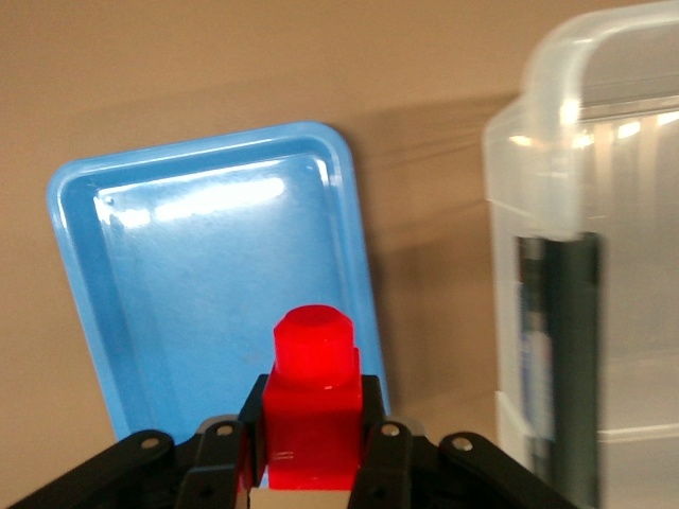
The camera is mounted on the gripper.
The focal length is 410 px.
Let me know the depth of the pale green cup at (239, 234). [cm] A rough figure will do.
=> This photo doesn't show any pale green cup.
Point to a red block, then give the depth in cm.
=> (313, 397), 13 cm
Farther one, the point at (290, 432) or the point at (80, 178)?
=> the point at (80, 178)
